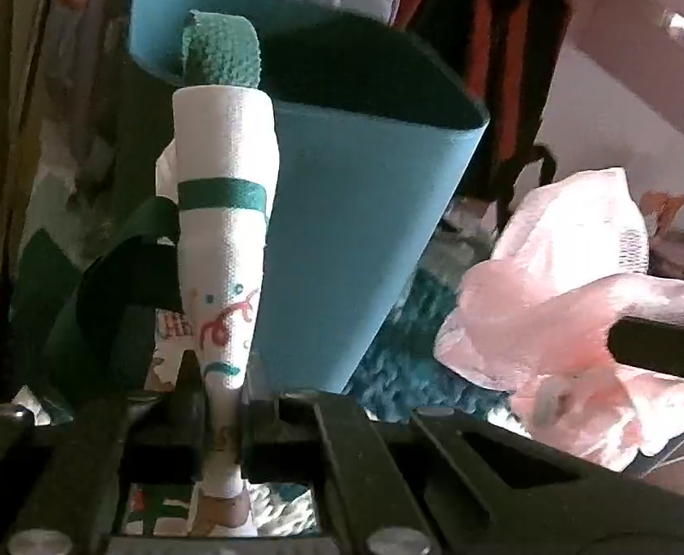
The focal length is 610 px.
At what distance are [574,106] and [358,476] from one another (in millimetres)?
1045

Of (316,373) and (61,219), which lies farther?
(61,219)

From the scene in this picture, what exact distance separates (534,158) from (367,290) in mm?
555

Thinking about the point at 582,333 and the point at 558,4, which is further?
the point at 558,4

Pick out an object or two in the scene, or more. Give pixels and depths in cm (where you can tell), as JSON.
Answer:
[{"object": "teal trash bin", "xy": [358, 198], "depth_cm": 33.7}, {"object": "pink bag", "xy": [555, 296]}]

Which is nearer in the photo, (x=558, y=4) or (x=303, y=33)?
(x=303, y=33)

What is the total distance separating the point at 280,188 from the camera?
31.8 cm

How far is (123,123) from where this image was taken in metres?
0.316

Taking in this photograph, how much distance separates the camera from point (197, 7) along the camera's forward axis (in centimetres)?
43.9

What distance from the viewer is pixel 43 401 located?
0.428m

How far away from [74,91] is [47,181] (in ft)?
0.404

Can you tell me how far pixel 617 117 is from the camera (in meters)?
1.033

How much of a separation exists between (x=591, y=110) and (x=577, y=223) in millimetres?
906

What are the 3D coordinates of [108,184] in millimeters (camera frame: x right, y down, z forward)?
(-241, -96, 599)

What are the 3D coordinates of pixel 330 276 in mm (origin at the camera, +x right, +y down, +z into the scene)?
(-7, 0, 377)

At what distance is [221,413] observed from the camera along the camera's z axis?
0.107m

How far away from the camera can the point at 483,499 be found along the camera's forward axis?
7.1 cm

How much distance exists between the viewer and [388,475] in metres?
0.078
